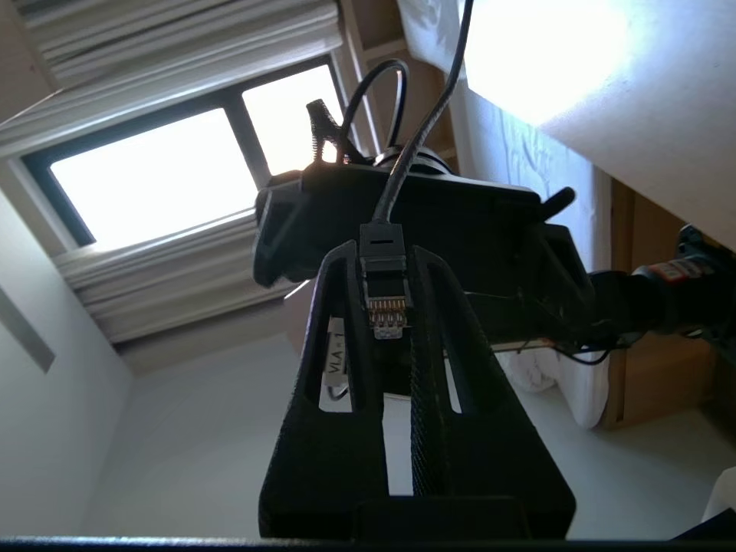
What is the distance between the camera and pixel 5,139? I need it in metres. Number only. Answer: 2.595
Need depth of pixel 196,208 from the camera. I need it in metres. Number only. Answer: 3.047
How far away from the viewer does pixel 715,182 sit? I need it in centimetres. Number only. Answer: 49.1
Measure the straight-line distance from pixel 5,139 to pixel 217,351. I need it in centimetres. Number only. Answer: 179.1
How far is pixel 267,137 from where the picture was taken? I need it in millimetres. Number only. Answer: 2924
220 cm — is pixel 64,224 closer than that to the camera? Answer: No.
